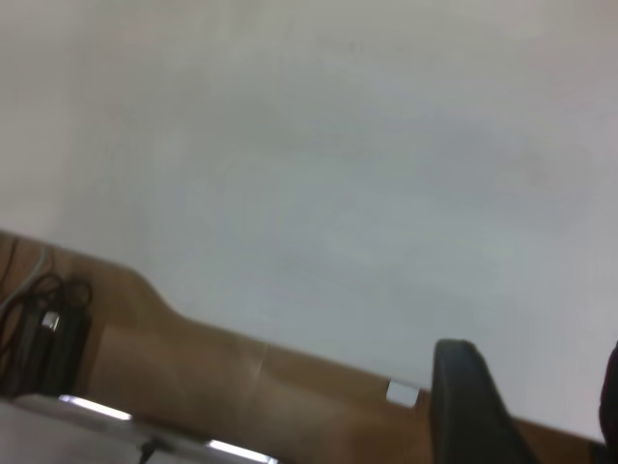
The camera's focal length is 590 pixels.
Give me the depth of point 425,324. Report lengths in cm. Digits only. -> 43
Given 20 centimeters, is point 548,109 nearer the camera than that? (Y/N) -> N
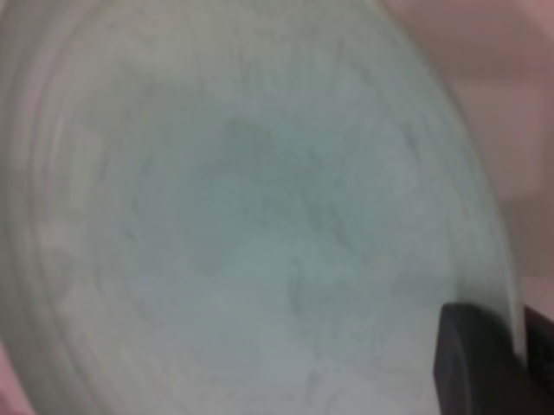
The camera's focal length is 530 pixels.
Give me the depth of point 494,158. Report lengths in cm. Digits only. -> 15
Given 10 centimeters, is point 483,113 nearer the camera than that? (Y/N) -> N
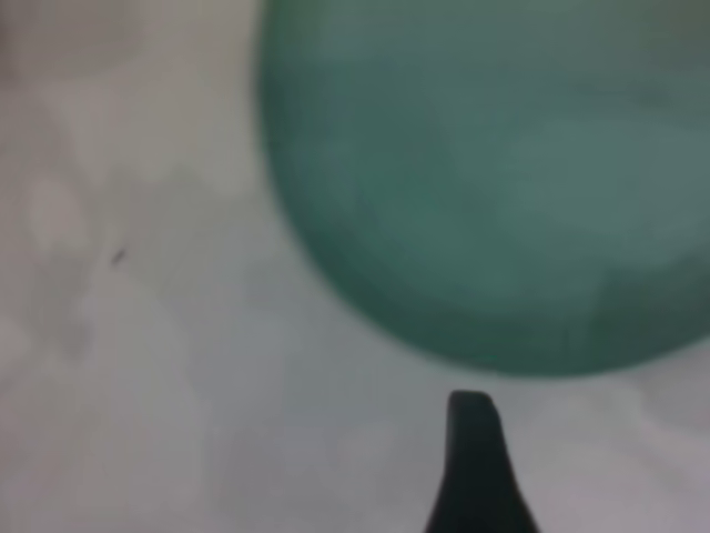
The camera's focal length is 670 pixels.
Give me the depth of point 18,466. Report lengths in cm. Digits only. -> 39
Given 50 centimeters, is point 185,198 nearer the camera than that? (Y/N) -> Y
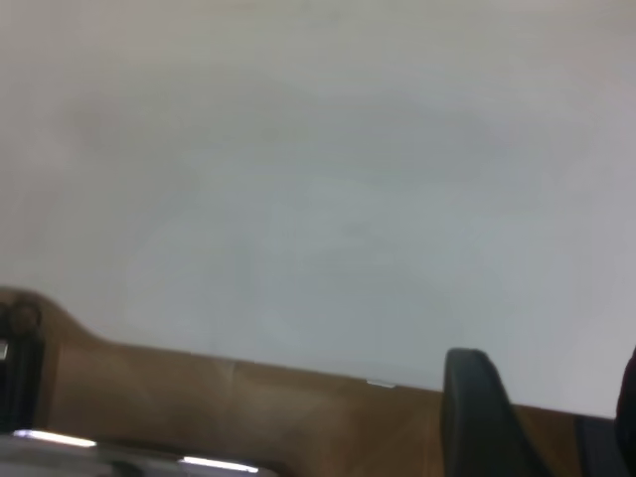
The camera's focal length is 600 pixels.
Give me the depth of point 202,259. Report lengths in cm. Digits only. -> 41
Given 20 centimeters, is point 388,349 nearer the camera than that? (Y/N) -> N
